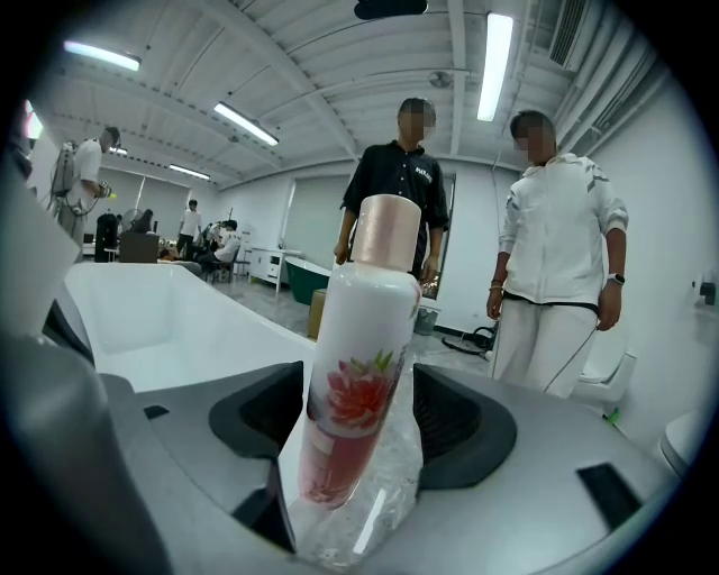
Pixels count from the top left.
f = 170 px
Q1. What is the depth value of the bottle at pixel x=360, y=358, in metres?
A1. 0.07

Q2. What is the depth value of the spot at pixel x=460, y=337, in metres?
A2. 2.14

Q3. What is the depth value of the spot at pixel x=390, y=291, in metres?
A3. 0.07

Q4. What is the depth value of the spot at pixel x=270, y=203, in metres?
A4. 3.50

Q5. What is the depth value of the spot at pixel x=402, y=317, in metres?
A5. 0.07

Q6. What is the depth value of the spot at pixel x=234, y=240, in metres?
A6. 2.61

